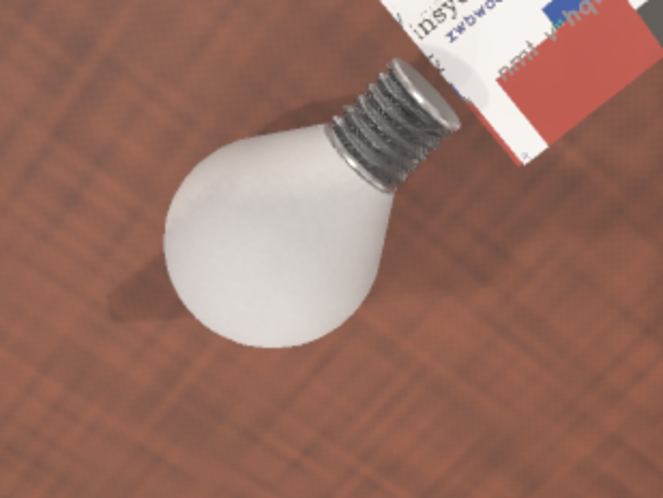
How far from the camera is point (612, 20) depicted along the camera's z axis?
11.6 cm

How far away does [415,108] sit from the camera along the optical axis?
11.3cm

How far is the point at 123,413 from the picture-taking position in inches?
6.38

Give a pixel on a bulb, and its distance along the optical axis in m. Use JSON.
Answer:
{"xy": [301, 215], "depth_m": 0.113}

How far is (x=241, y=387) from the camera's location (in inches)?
6.20

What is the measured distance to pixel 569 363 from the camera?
0.149 m

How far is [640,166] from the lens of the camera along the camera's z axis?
13.3cm

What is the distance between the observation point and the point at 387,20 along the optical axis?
0.129 m
